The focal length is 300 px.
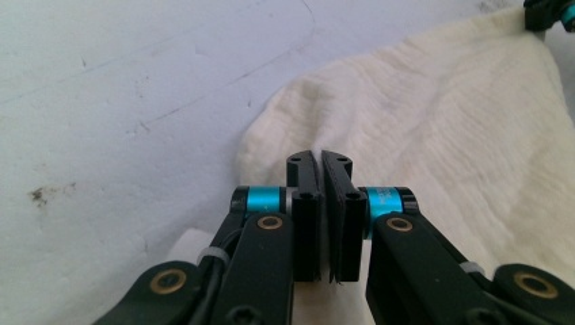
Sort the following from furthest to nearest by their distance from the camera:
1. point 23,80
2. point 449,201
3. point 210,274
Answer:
1. point 449,201
2. point 23,80
3. point 210,274

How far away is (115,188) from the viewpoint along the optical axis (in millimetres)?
107

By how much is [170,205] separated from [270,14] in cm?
12.3

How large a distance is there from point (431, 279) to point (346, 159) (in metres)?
0.052

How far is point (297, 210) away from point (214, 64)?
96 millimetres

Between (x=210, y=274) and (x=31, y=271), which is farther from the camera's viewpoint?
(x=31, y=271)

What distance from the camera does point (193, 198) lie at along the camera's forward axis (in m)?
0.114

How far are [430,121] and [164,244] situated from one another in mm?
151

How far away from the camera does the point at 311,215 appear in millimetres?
80

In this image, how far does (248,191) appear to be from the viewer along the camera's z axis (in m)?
0.087

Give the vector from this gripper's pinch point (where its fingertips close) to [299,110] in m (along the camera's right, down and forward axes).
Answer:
(-0.004, -0.032, 0.028)

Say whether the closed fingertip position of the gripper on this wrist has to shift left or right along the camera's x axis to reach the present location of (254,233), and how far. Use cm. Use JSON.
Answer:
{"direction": "left", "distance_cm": 1.7}

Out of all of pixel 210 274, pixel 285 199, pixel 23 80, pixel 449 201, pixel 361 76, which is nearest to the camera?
pixel 210 274

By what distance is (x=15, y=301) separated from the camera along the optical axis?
3.42 inches

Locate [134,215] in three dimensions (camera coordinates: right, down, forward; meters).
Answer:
(-0.055, 0.019, 0.105)

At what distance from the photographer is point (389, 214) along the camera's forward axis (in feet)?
0.248

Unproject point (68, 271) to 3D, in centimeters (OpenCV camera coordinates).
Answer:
(-7.0, 3.5, 9.3)

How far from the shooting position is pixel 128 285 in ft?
0.317

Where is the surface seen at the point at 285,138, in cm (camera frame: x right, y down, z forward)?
(-0.1, -1.0, 12.9)

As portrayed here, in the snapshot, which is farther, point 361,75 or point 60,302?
point 361,75

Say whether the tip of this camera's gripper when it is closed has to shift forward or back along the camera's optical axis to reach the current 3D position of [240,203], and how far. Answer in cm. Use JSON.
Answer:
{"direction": "back", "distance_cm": 2.9}

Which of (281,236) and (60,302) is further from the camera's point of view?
(60,302)

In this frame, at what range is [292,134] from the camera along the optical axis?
12.9 cm

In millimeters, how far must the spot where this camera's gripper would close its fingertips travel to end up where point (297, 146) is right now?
19

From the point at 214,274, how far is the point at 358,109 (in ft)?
0.389

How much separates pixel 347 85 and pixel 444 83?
0.241ft

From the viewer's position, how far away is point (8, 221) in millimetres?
94
